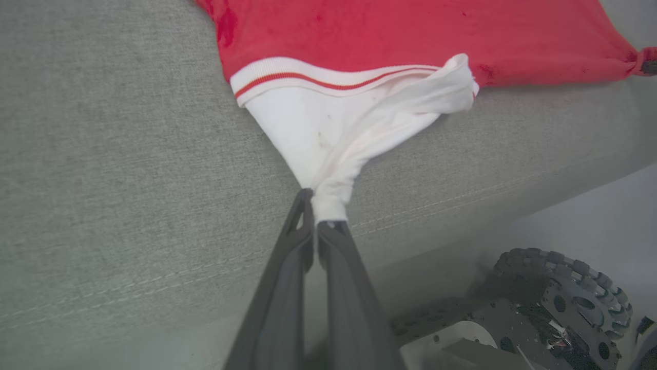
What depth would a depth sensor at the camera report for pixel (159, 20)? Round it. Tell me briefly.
From the lens, pixel (159, 20) is about 16 centimetres away.

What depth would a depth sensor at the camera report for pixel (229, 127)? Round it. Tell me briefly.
Pixel (229, 127) has a depth from the camera of 15 centimetres.

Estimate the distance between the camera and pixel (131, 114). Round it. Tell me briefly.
Pixel (131, 114) is at a depth of 14 centimetres.

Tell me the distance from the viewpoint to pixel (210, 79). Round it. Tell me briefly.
The image puts pixel (210, 79) at a depth of 15 centimetres.

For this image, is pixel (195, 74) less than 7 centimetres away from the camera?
no

